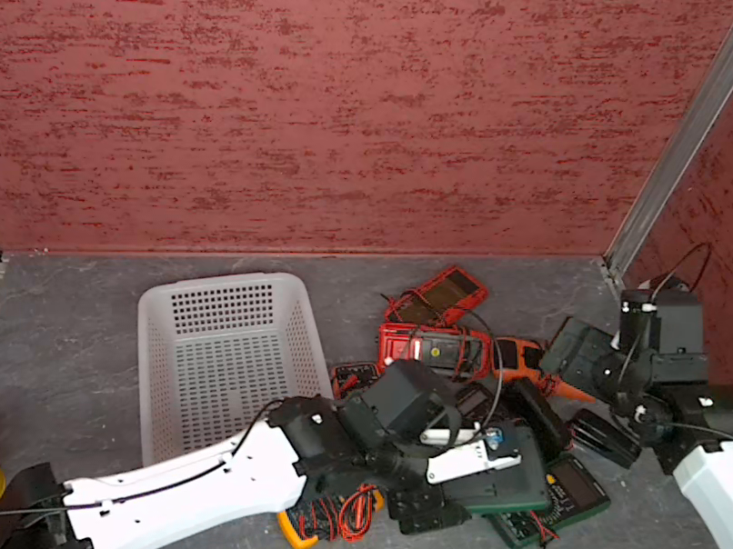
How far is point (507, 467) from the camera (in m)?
0.649
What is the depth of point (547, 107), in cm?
102.7
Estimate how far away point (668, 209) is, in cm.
113.3
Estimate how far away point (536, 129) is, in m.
1.061
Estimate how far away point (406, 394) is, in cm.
56.7
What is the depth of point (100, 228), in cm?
122.4
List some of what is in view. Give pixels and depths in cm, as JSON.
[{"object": "dark red flat multimeter", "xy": [441, 299], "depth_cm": 113.2}]
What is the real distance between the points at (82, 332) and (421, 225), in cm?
63.8
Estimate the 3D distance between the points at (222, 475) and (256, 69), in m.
0.679
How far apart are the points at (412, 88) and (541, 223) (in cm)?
39.8
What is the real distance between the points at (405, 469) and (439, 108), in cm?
62.9
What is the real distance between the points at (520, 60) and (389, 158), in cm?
24.2
